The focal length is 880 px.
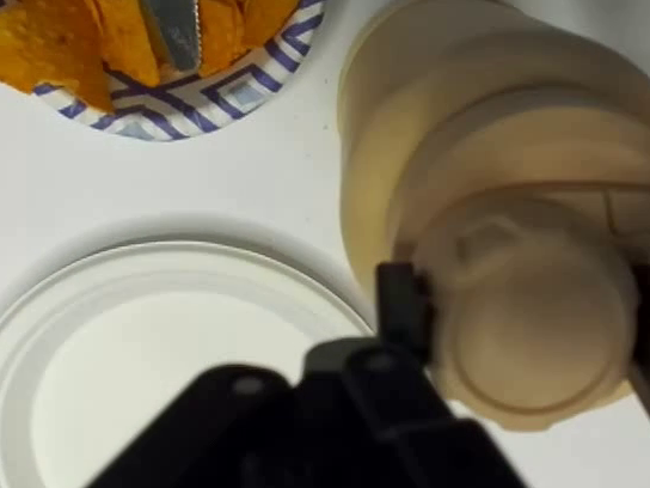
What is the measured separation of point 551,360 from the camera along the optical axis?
0.524ft

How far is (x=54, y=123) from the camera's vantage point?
407 mm

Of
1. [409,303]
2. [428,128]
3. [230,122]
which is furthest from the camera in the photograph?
[230,122]

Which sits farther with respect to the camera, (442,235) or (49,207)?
(49,207)

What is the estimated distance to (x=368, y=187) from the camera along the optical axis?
0.686 ft

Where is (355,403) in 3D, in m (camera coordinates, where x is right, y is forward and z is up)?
(0.004, 0.116, -0.021)

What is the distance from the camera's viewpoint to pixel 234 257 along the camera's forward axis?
16.37 inches

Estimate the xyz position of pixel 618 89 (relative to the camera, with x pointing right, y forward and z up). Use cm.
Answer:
(6.5, 19.1, 3.4)

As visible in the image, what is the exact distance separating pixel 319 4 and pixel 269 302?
14.8 cm

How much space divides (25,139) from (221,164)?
0.297 feet

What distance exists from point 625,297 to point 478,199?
34 millimetres

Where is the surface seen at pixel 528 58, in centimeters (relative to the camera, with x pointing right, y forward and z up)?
(4.7, 19.9, 4.3)

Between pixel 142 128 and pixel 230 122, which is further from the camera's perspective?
pixel 230 122

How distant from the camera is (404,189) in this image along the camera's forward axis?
0.189 meters

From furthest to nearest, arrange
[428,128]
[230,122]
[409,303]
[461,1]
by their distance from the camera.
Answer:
[230,122], [461,1], [428,128], [409,303]

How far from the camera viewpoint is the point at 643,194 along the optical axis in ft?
0.552

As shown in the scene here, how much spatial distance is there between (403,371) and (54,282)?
1.084ft

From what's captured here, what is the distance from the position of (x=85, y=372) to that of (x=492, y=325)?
0.331 m

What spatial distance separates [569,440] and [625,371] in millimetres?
321

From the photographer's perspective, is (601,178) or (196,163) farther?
(196,163)

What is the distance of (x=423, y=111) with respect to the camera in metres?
0.203

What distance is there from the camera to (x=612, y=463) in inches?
18.40

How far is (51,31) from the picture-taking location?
362 mm
